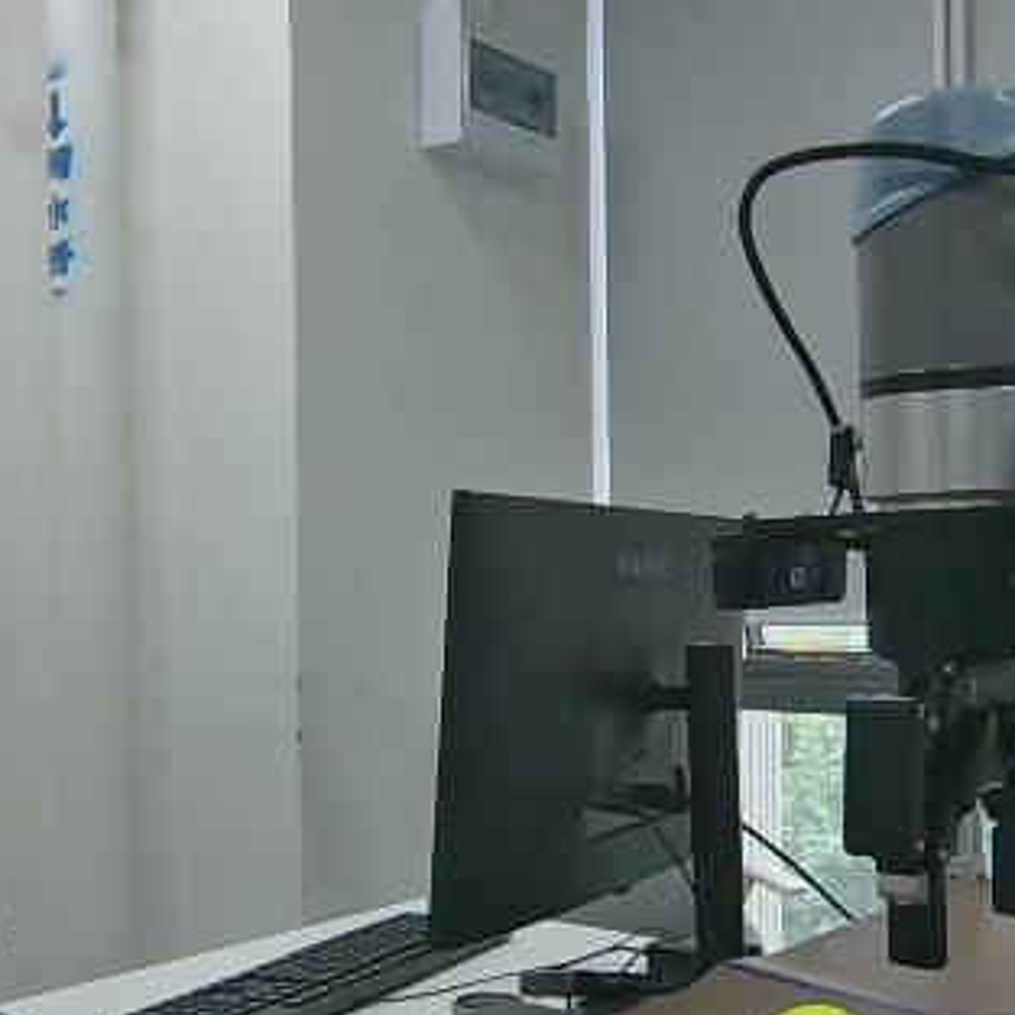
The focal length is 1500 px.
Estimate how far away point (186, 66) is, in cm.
246.5
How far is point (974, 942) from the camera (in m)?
1.146
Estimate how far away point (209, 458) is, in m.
2.477
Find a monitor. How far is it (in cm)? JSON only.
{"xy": [588, 676], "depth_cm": 118.4}
